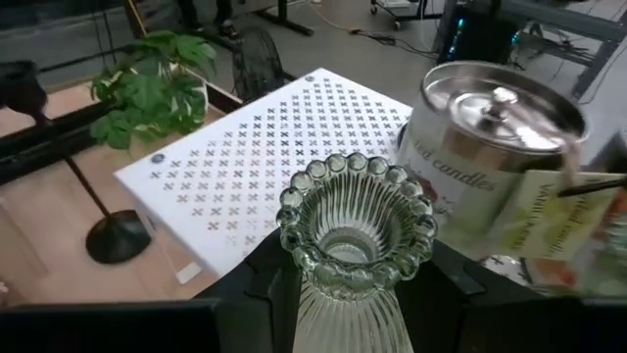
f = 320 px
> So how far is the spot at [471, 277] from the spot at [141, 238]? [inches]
about 14.4 inches
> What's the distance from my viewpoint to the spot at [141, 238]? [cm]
about 34.9 centimetres
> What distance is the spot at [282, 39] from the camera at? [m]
about 2.758 metres
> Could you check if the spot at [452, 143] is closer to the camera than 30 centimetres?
yes
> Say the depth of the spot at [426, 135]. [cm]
about 13.9 centimetres
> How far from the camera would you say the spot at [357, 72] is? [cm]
about 242.5 centimetres
